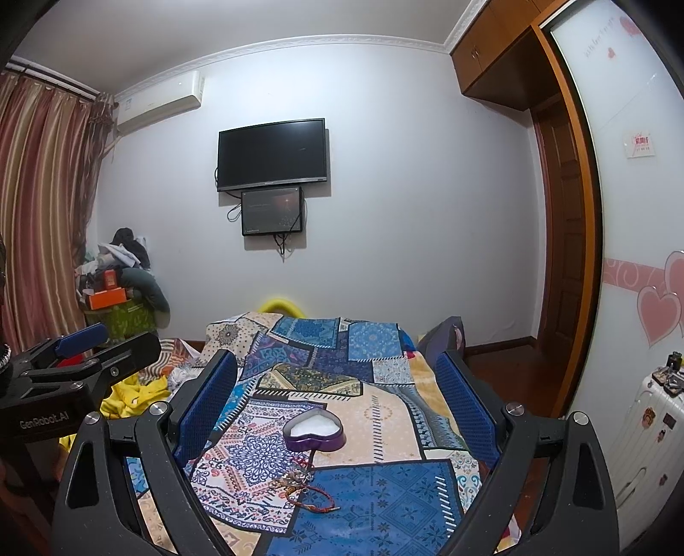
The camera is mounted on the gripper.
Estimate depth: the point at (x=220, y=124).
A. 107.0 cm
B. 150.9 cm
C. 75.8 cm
B.
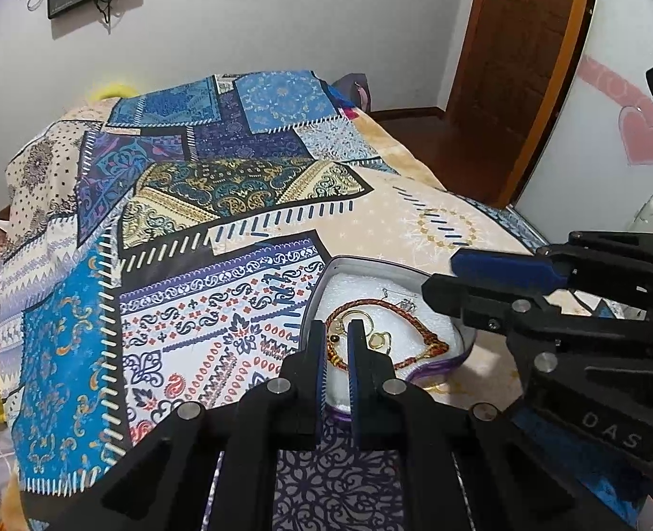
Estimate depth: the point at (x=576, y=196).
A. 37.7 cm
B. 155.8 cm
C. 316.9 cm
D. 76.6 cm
D.
